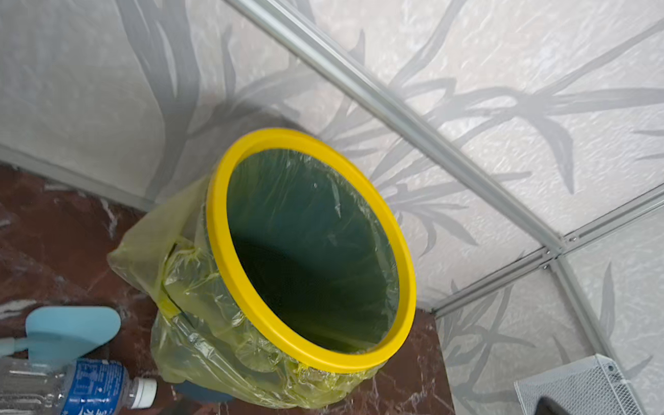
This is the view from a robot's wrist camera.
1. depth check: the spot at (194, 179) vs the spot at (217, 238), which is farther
spot at (194, 179)
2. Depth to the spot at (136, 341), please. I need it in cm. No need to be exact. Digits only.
49
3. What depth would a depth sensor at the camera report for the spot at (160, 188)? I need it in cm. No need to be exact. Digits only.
62
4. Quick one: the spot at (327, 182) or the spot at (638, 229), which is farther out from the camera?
spot at (638, 229)
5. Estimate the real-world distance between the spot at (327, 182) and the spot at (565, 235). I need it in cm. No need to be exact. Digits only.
64
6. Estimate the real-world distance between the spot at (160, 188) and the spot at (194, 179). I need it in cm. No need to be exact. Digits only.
6
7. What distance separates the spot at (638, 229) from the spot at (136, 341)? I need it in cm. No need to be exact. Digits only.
95
